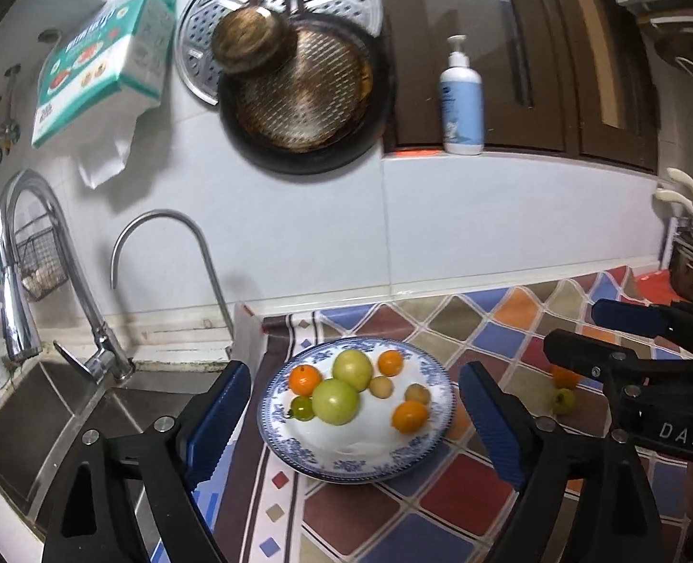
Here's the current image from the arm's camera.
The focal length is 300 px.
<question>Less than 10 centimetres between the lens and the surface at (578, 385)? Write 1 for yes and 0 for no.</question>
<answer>0</answer>
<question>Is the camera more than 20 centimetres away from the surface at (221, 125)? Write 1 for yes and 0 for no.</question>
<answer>1</answer>
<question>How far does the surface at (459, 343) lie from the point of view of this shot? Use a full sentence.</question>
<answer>The camera is separated from the surface at (459, 343) by 38.9 centimetres.</answer>
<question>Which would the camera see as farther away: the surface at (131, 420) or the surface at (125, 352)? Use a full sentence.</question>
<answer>Out of the surface at (131, 420) and the surface at (125, 352), the one further from the camera is the surface at (125, 352).</answer>
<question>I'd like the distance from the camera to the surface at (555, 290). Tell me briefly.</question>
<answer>The surface at (555, 290) sits 41.0 centimetres from the camera.</answer>
